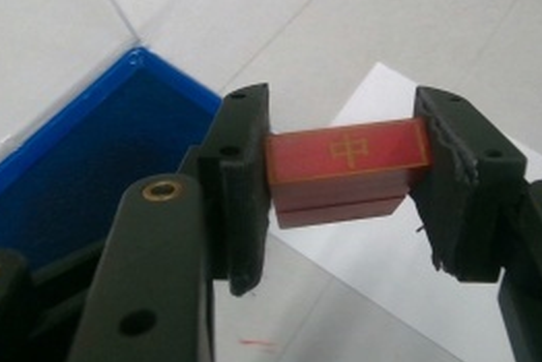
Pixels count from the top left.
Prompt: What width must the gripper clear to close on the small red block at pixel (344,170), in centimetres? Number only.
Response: 3.5

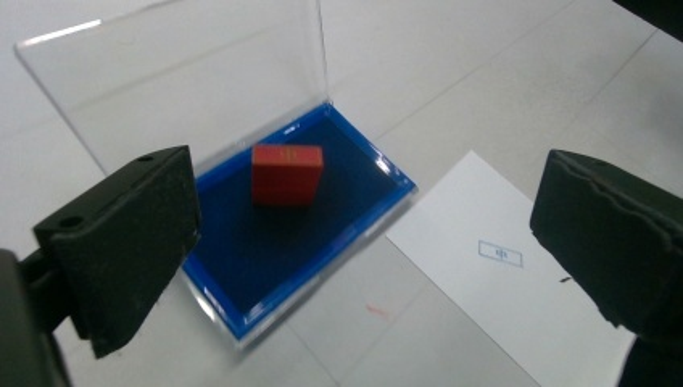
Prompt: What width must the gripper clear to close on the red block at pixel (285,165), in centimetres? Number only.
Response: 3.3

